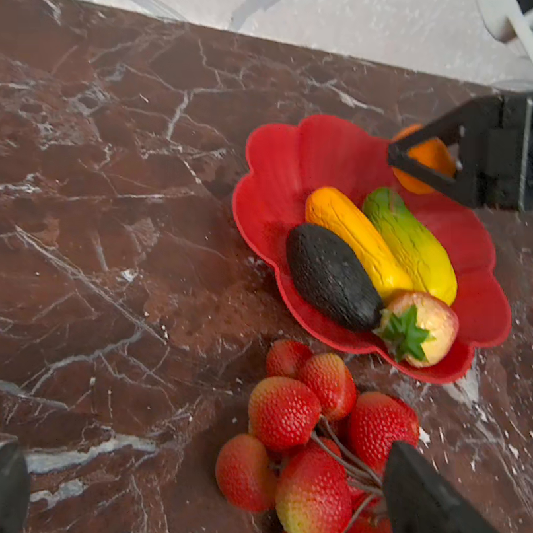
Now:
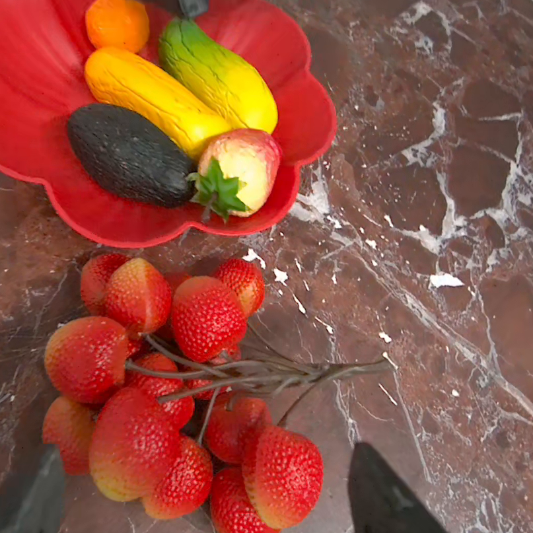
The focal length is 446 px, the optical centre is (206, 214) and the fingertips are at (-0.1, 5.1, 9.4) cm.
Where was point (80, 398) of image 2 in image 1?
[275, 440]
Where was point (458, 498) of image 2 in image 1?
out of view
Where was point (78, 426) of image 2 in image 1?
[259, 465]
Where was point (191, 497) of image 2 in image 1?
out of view
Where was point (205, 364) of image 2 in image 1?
[373, 468]
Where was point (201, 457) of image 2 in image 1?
out of view
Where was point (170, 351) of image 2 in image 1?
[341, 442]
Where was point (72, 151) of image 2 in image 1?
[284, 252]
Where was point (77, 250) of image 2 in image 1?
[263, 328]
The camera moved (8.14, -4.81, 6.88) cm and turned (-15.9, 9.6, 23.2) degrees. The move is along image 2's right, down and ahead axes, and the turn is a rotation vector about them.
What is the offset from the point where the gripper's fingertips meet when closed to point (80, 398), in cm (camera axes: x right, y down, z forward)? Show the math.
Same point in image 1: (275, 440)
Lens distortion: small
Without the rotation = (275, 440) rotated by (15.9, -9.6, -23.2) degrees = (250, 275)
Shift in x = 250 − 80 = 170 px
Pixels from centre = 250 − 206 = 44 px
Depth = (focal length × move right − pixels from centre × move ahead) / shift = (446 × 8.14 − 44 × 6.88) / 170 = (3630.44 − 302.72) / 170 = 3327.72 / 170 = 19.6 cm
Right of the camera ≈ -5.5 cm
Down from the camera ≈ 7.6 cm
From the fingertips = (right, down, depth) − fingertips = (-5.5, 7.6, 19.6) − (-0.1, 5.1, 9.4) = (-5.4, 2.5, 10.2) cm
Between the fingers? no
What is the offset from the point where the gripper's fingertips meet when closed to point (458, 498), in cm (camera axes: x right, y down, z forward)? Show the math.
Same point in image 1: out of view, so can't triangulate
Estimated depth ≈ 27.1 cm
Right of the camera ≈ 15.4 cm
Down from the camera ≈ 16.2 cm
From the fingertips = (right, down, depth) − fingertips = (15.4, 16.2, 27.1) − (-0.1, 5.1, 9.4) = (15.5, 11.1, 17.7) cm
Between the fingers? no
